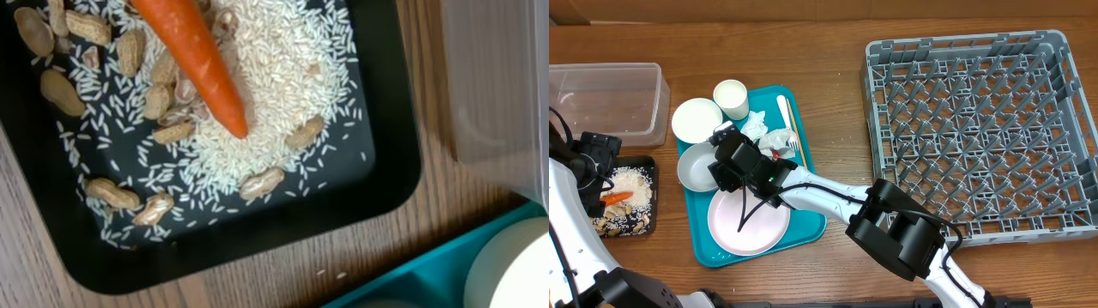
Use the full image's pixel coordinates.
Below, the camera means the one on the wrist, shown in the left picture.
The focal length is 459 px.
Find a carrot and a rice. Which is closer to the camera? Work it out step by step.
Carrot: at (185, 37), depth ≈ 20.7 cm
Rice: at (260, 86), depth ≈ 24.0 cm
Comparison: 20.7 < 24.0
Closer: carrot
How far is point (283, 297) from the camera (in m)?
0.289
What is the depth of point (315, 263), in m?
0.287
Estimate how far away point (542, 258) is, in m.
0.310
